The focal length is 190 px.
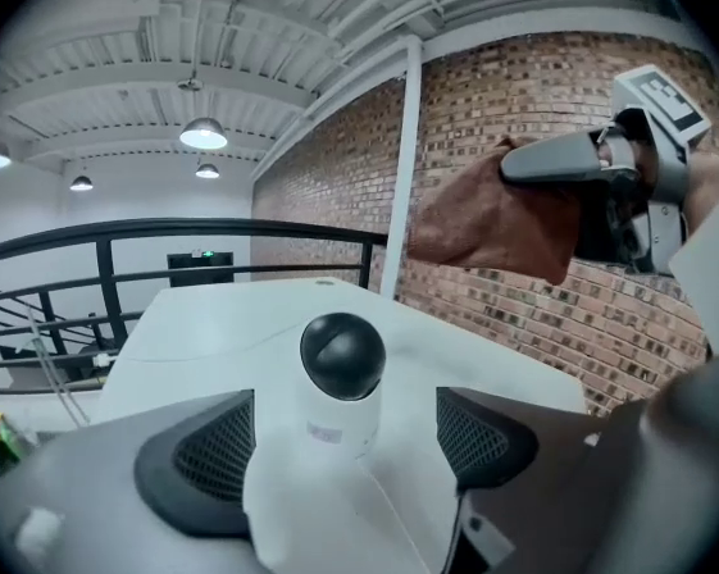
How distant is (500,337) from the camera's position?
0.855 meters

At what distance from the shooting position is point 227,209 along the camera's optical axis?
4.494 metres

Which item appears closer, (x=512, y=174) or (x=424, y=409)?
(x=512, y=174)

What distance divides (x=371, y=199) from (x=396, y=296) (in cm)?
80.7

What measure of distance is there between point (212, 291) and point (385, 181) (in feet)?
4.497

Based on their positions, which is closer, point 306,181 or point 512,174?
point 512,174

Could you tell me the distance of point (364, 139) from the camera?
58.75 inches

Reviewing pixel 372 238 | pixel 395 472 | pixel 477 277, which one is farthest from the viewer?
pixel 372 238

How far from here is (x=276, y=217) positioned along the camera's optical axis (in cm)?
329.7

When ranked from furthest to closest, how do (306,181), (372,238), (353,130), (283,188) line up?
(283,188) → (306,181) → (353,130) → (372,238)

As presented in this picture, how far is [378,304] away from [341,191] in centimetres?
162.7

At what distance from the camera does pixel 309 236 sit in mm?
1016

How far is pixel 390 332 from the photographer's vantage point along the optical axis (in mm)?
357

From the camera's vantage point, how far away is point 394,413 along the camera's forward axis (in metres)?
0.174

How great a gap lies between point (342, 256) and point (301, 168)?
63.45 inches

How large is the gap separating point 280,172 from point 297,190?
42.99 inches

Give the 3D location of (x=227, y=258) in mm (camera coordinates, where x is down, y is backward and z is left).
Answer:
(-866, -4868, 3751)

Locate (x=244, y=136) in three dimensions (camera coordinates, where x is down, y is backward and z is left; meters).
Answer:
(-3.103, -3.035, 2.289)

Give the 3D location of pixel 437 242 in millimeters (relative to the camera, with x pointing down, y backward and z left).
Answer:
(-36, -152, -64)

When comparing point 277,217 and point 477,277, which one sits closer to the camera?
point 477,277

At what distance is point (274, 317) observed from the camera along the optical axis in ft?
1.207

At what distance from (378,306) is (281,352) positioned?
11.43 inches

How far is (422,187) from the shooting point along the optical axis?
45.26 inches
